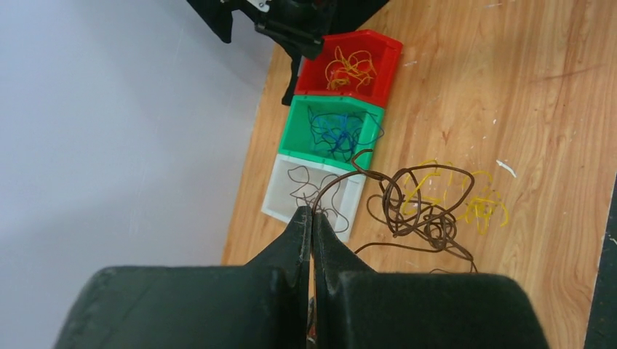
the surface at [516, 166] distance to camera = 424 millimetres
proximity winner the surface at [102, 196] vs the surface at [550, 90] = the surface at [550, 90]
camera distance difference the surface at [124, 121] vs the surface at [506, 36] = 144 millimetres
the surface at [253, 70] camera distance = 803 millimetres
